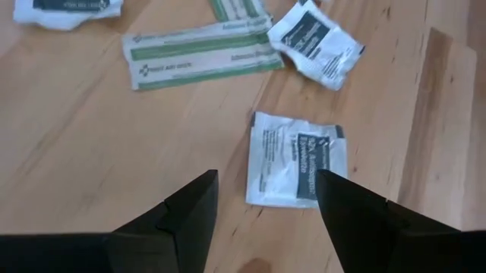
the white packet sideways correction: 0.6 inches to the right
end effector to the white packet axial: 1.0 inches
